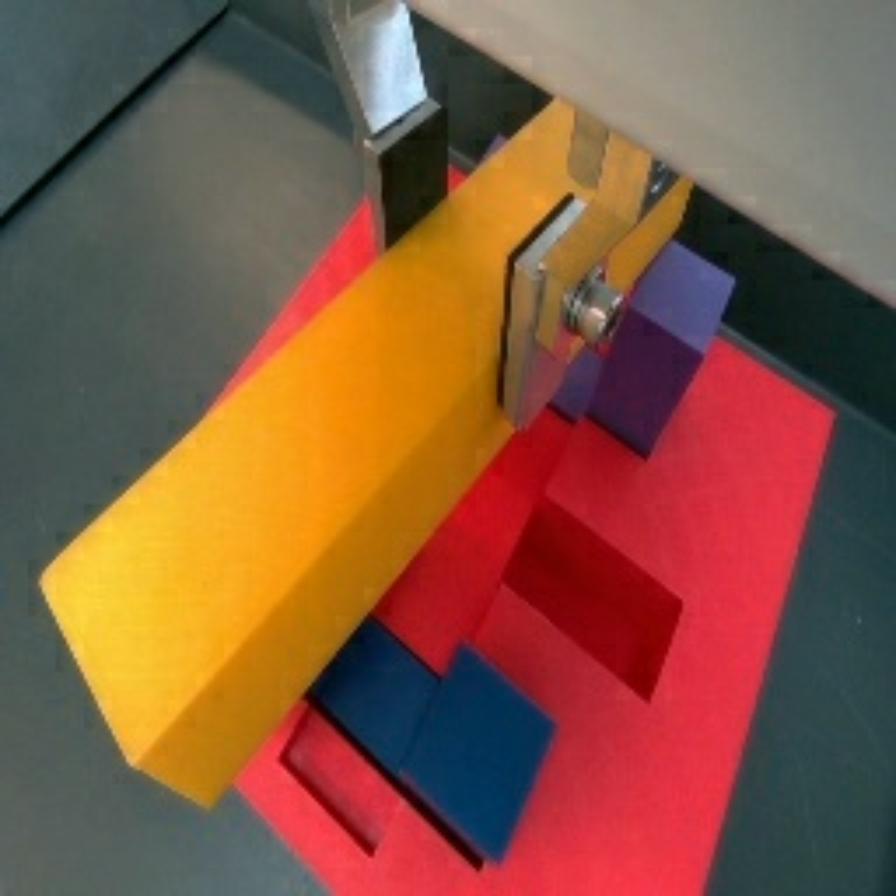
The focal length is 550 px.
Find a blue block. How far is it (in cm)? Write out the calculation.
Position in the image: (481, 747)
Edge pixels: (421, 726), (532, 777)
Span in pixels = √((532 - 421)² + (777 - 726)²) = 122 px
Actual span ≈ 3.0 cm
Distance from the camera = focal length × actual span / span in pixels = 550 × 3.0 / 122 = 13.5 cm
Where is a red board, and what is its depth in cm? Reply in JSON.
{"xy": [684, 558], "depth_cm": 21.6}
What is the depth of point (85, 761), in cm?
23.6
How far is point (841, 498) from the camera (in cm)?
28.5
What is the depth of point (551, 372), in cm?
13.0
